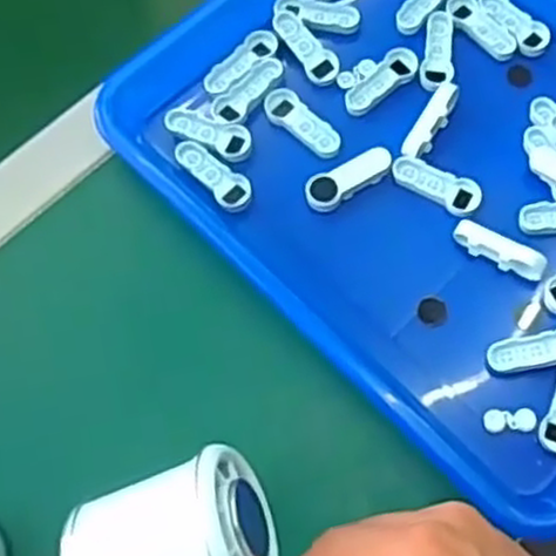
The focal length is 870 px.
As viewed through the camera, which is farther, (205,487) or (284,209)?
(284,209)

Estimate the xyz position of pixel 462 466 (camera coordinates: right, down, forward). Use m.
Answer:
(0.085, 0.086, 0.405)

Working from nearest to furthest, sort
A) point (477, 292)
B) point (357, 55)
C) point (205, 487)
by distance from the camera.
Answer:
1. point (205, 487)
2. point (477, 292)
3. point (357, 55)

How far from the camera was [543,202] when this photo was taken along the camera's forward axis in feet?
1.50

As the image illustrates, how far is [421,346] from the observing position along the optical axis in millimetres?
452

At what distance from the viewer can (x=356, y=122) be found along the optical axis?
48.8 cm

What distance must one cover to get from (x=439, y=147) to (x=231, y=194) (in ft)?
0.39

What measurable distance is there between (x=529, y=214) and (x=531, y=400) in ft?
0.33

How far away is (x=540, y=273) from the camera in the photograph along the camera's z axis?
44.5cm

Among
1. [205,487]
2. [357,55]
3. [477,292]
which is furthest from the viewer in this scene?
[357,55]

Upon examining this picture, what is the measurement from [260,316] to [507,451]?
0.15 meters

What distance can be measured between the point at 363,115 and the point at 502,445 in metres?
0.20

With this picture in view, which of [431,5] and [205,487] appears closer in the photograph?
[205,487]

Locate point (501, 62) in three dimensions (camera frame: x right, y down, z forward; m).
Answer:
(0.131, -0.126, 0.495)

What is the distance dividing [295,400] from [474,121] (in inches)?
7.20

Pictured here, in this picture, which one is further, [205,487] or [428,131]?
[428,131]

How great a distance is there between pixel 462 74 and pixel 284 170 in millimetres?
118

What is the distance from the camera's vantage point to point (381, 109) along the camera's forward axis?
0.49m

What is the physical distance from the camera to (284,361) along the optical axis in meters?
0.48

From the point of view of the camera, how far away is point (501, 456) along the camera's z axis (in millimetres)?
426

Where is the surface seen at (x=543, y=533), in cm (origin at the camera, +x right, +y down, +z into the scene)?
(11.7, 11.2, 38.8)

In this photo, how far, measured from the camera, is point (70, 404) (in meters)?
0.47

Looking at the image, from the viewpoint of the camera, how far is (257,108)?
495 mm
